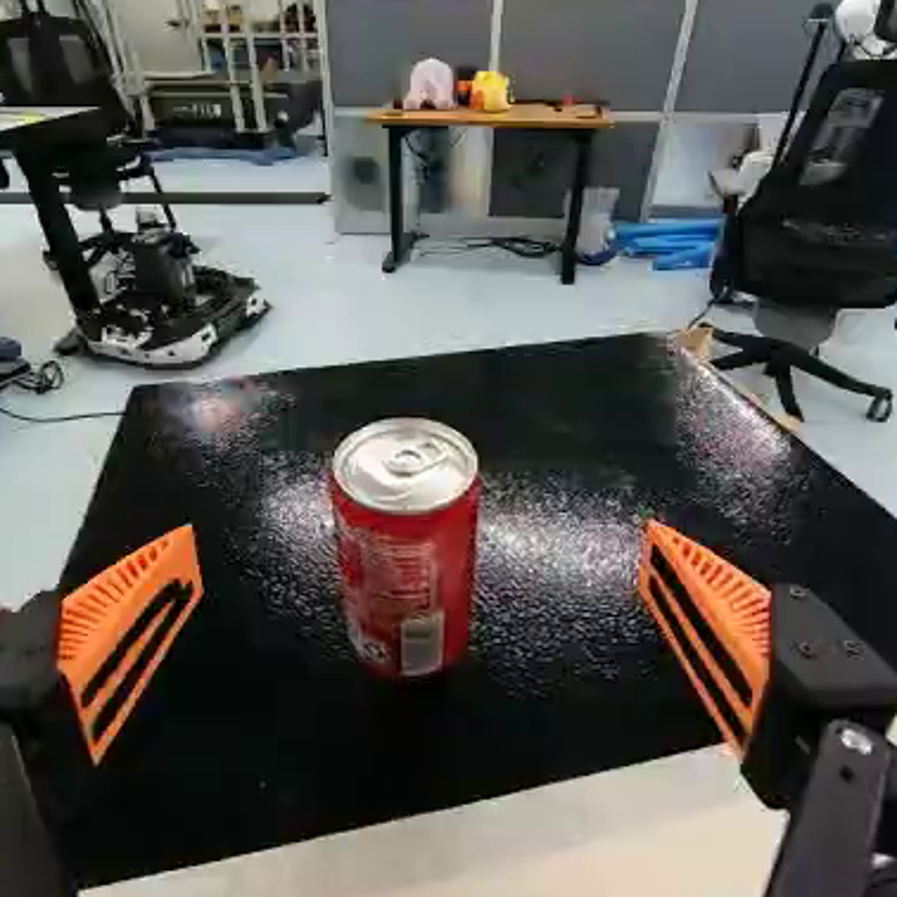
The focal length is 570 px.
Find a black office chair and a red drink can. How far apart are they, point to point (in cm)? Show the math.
Black office chair: pixel (855, 181), depth ≈ 142.3 cm
Red drink can: pixel (406, 556), depth ≈ 20.1 cm
Difference in the image plane ≈ 129.5 cm
Depth difference = 142.3 - 20.1 = 122.2 cm
Straight-line distance = sqrt(difference in the image plane^2 + depth difference^2) = sqrt(129.5^2 + 122.2^2) = 178.1 cm
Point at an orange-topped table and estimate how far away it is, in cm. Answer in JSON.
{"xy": [485, 119], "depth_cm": 231.4}
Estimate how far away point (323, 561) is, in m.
0.307
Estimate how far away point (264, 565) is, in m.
0.305
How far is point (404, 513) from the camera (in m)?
0.192
